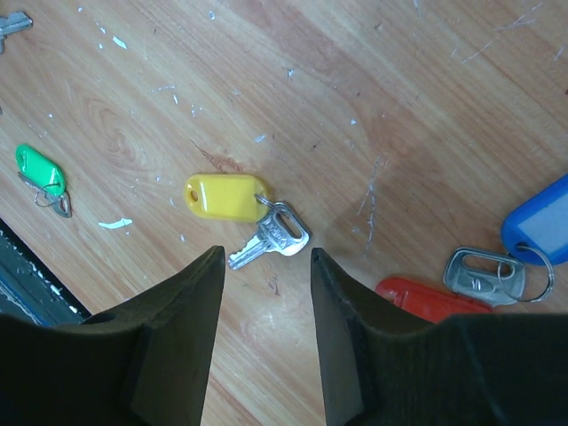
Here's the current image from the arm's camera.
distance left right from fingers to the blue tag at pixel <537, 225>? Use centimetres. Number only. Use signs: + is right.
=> +8.7
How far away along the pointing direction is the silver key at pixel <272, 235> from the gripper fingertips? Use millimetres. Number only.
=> 13
